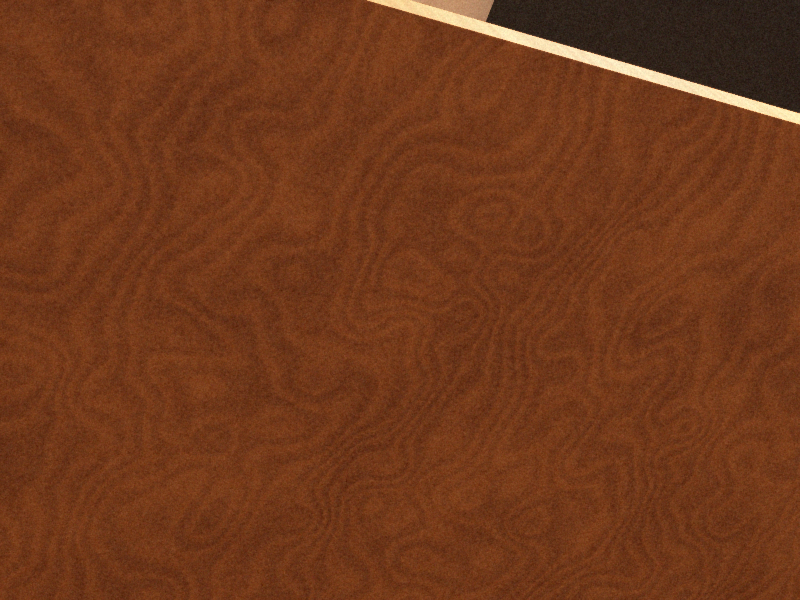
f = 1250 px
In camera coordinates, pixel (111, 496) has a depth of 537 mm.
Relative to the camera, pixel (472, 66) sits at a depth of 480 mm.
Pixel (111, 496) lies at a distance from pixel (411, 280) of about 159 mm.
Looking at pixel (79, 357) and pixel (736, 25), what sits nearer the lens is pixel (79, 357).
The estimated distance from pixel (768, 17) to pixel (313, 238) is 276 mm.
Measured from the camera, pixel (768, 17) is 623 mm away.
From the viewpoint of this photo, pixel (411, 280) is 523 mm away.
